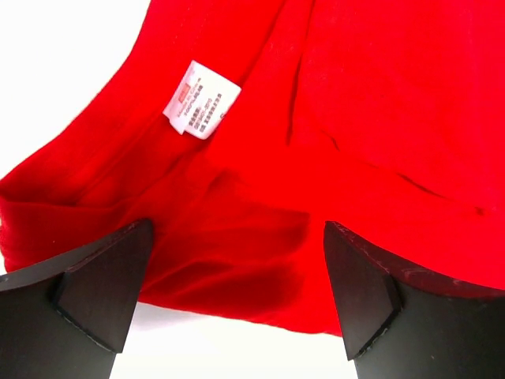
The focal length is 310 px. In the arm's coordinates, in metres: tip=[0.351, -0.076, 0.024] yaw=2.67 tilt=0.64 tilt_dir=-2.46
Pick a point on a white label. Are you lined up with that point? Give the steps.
White label: at (201, 99)
Spot straight below the gripper: (232, 221)
Error right in the picture ≈ -0.013 m
Error up in the picture ≈ 0.060 m
Picture right, in the arm's axes = (cos(yaw), sin(yaw)) = (cos(2.67), sin(2.67)) = (-0.891, 0.454)
Picture up, in the arm's axes = (-sin(yaw), cos(yaw)) = (-0.454, -0.891)
Move = error right · picture right + error up · picture up = -0.013 · (-0.891, 0.454) + 0.060 · (-0.454, -0.891) = (-0.016, -0.059) m
New position = tip + move = (0.351, -0.076) + (-0.016, -0.059) = (0.335, -0.135) m
Length of the move = √((-0.016)² + (-0.059)²) = 0.061 m
Lined up (within 0.02 m)? 0.061 ≥ 0.02, so no
